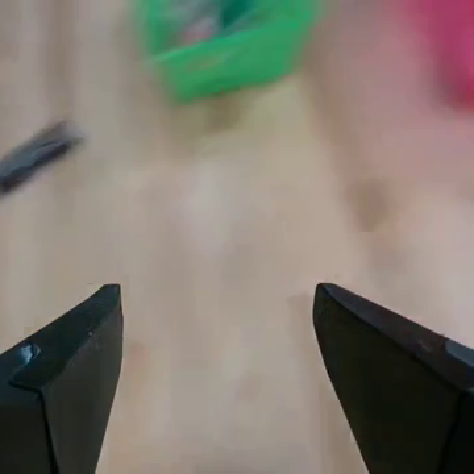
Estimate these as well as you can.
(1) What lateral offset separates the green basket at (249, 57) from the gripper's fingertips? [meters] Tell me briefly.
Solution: Best guess: 0.029 m to the right.
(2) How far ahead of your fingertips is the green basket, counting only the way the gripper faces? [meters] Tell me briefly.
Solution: Close to 0.218 m.
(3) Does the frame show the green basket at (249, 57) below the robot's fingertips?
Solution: No.
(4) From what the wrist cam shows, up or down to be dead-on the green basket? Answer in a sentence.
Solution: Nudge it up.
